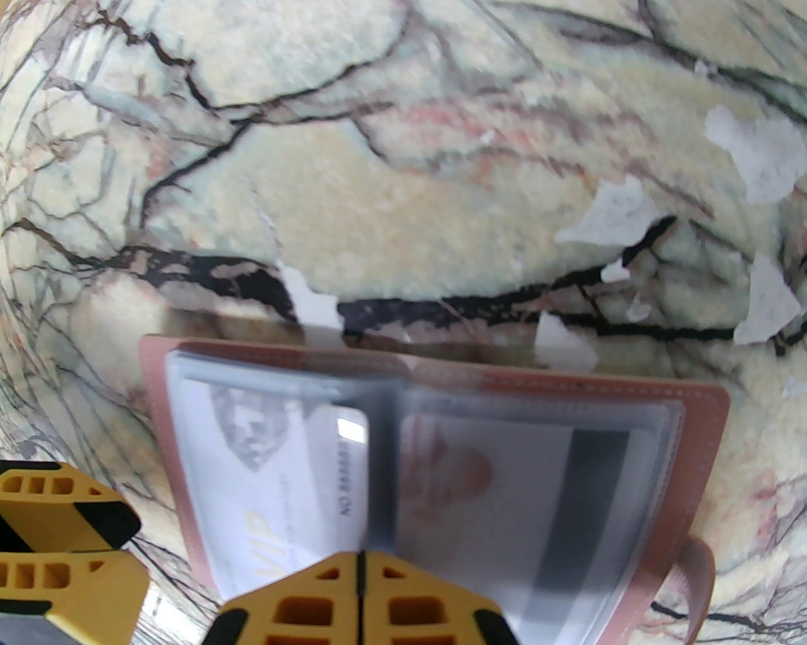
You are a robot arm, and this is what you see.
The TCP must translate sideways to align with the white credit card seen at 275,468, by 1.0 in to the left.
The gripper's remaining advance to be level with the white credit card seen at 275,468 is 0.7 in.
